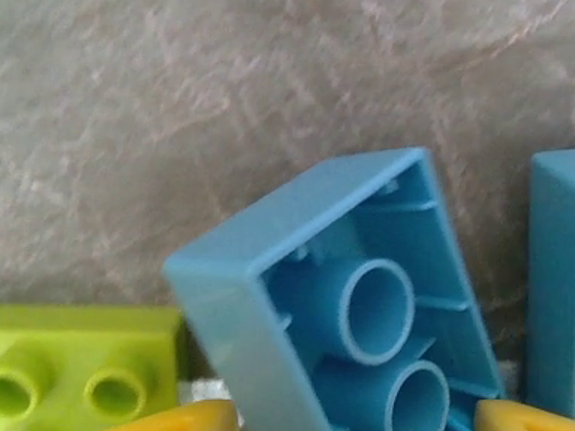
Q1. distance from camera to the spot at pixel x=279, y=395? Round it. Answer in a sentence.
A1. Seen from the camera, the spot at pixel x=279, y=395 lies at a depth of 7 cm.

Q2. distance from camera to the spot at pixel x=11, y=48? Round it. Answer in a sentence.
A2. Seen from the camera, the spot at pixel x=11, y=48 lies at a depth of 9 cm.

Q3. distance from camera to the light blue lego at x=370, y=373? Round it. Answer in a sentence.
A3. Seen from the camera, the light blue lego at x=370, y=373 lies at a depth of 8 cm.

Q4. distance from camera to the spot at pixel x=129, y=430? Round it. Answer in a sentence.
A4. Seen from the camera, the spot at pixel x=129, y=430 lies at a depth of 8 cm.

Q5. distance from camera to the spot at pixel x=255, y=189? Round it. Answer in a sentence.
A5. Seen from the camera, the spot at pixel x=255, y=189 lies at a depth of 9 cm.

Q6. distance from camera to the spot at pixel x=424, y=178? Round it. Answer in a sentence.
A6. Seen from the camera, the spot at pixel x=424, y=178 lies at a depth of 8 cm.

